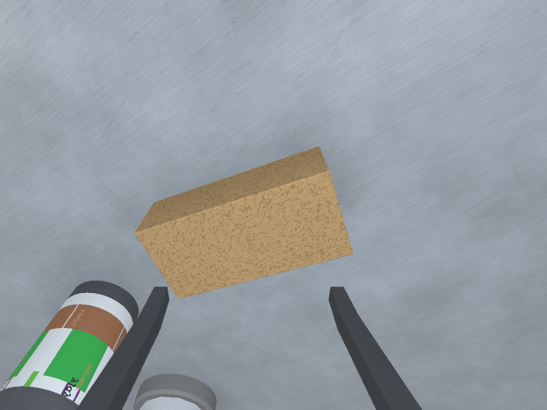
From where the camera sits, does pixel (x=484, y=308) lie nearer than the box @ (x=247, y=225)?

No

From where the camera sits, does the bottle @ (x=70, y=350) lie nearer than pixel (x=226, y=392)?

Yes

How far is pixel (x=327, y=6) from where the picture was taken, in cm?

Around 17.5 cm

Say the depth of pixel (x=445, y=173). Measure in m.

Around 0.225 m

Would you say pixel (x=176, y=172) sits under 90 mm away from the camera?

No

